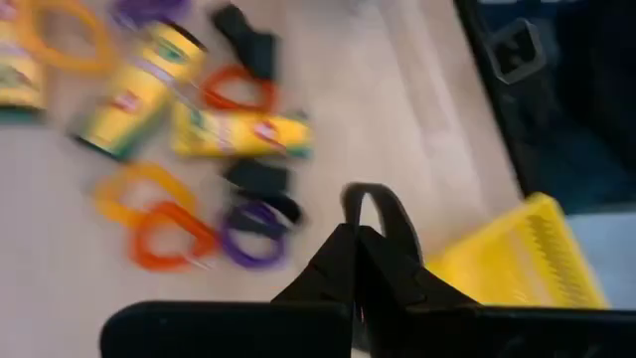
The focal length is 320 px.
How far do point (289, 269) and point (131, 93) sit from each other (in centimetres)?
16.3

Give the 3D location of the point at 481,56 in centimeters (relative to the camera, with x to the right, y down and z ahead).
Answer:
(16.8, -13.1, 33.4)

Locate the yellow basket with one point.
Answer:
(517,261)

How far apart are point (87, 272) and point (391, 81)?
0.278 m

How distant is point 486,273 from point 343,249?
25.2 cm

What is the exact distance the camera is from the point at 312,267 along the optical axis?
74 millimetres

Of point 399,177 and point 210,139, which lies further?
point 399,177

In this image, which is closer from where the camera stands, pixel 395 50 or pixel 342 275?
pixel 342 275

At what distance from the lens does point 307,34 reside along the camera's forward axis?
11.12 inches

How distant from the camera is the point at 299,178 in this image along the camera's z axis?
0.252 meters

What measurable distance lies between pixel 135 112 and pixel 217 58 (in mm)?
78

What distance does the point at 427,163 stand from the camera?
0.291m

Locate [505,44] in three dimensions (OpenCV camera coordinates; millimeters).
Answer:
(177, -132, 305)

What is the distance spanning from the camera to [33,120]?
20.6cm

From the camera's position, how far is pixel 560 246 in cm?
26.9

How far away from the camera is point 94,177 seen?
8.27 inches

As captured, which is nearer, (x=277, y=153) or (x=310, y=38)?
(x=277, y=153)

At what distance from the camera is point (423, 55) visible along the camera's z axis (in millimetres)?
318

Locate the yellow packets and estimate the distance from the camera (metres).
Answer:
[240, 134], 0.223 metres
